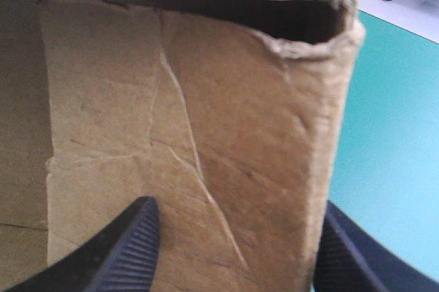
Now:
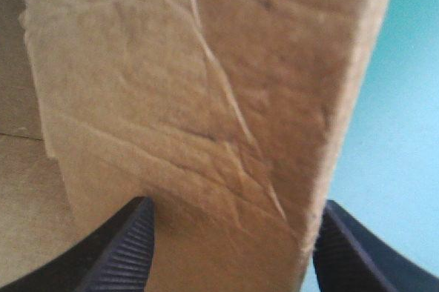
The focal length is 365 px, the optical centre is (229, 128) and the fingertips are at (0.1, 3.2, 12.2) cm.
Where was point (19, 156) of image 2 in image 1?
[40, 246]
